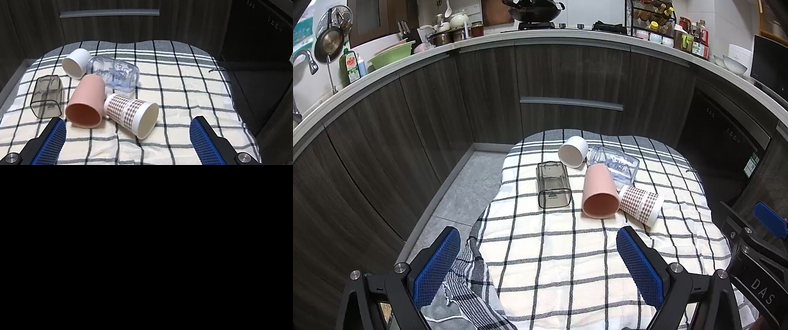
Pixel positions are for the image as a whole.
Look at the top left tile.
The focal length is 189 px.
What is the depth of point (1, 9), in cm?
97.7
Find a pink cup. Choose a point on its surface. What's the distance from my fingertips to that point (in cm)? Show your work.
Where the fingertips would meet: pixel (129, 121), depth ~ 12.9 cm
Pink cup: pixel (85, 101), depth ~ 34.4 cm
Ahead = object depth - fingertip depth = 34.4 - 12.9 = 21.5 cm
Right of the fingertips ~ -8.1 cm
Down from the fingertips ~ 2.4 cm
Total distance = sqrt(ahead**2 + right**2 + down**2) = sqrt(21.5**2 + (-8.1)**2 + 2.4**2) = 23.1 cm
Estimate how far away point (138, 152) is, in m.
0.328
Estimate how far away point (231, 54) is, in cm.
94.1
